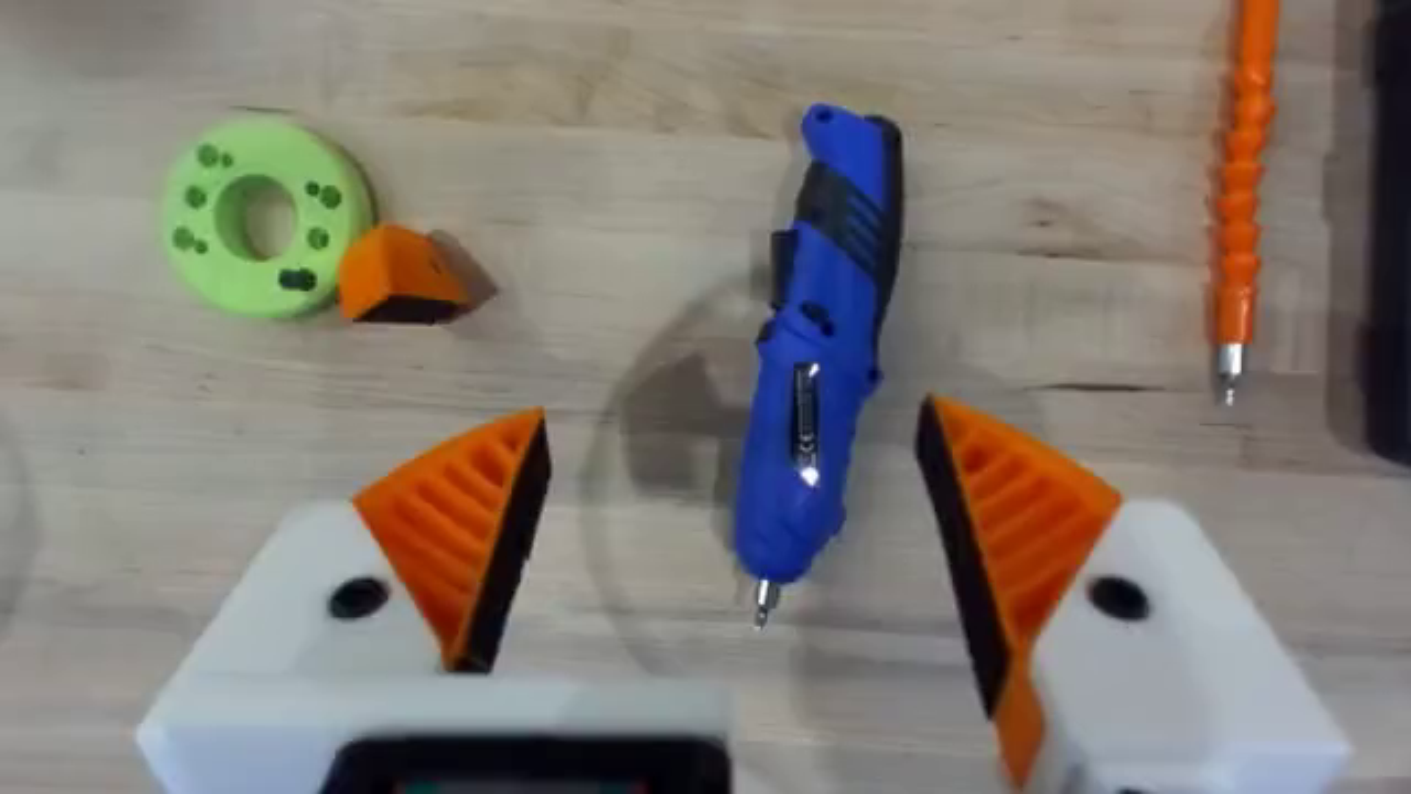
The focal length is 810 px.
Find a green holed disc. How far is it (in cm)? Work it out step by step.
Location: (252, 155)
Opposite edges: (214, 304), (306, 130)
Apparent size = sqrt((306 - 214)^2 + (304 - 130)^2) = 197 px
True size: about 8.8 cm
Distance from the camera = focal length * true size / apparent size = 810 * 8.8 / 197 = 36.2 cm
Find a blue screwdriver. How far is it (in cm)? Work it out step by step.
Location: (841, 243)
Opposite edges: (786, 582), (855, 115)
Apparent size = sqrt((855 - 786)^2 + (582 - 115)^2) = 472 px
True size: about 20.1 cm
Distance from the camera = focal length * true size / apparent size = 810 * 20.1 / 472 = 34.5 cm
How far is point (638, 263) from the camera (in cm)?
37.7
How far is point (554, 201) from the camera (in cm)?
37.6
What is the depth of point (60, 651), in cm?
39.1
